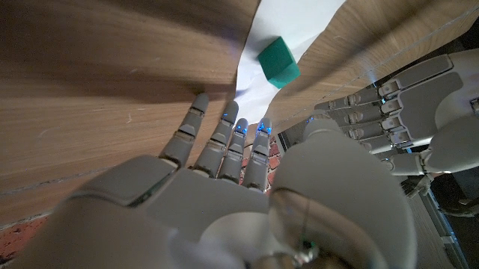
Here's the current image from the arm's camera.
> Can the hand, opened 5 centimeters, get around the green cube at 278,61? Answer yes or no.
yes
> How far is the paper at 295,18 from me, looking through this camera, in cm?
12.3
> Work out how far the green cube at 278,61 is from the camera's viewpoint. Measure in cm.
14.0
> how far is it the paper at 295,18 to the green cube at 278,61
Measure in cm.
2.9
